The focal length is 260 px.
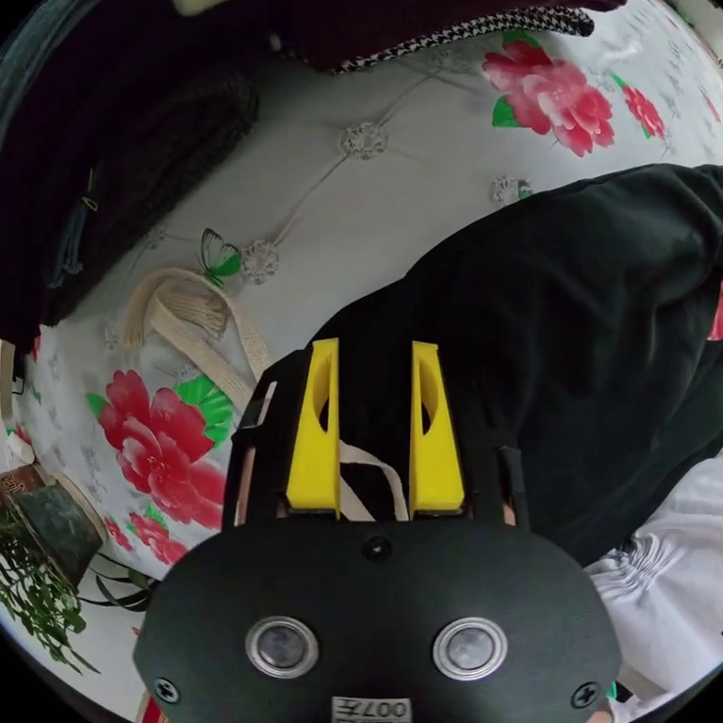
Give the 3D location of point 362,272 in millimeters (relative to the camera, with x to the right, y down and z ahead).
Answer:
(0, -61, 175)

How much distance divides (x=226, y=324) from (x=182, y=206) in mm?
109

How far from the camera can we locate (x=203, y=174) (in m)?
0.155

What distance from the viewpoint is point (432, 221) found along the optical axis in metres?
0.163

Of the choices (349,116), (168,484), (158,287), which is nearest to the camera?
(349,116)

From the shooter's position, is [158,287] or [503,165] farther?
[158,287]

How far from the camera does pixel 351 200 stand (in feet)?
0.534

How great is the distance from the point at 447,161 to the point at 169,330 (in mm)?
244

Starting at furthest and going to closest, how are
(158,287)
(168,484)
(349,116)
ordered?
1. (168,484)
2. (158,287)
3. (349,116)

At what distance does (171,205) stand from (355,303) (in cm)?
17.9

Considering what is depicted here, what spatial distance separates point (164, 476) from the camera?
241mm

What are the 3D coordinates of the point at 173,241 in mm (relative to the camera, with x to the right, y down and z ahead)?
(-159, -95, 176)

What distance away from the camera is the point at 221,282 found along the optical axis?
0.182 meters

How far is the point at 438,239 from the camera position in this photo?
0.166 meters

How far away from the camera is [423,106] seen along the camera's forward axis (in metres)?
0.138

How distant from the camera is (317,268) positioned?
0.578ft

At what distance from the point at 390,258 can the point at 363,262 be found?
1.9cm

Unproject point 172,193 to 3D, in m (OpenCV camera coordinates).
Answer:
(-0.154, -0.129, 0.154)

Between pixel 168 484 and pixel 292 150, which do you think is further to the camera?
pixel 168 484

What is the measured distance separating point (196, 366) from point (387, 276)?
17.1 cm

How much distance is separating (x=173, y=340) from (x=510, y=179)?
0.287m

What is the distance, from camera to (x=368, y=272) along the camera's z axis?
175 mm

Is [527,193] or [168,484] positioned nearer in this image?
[527,193]
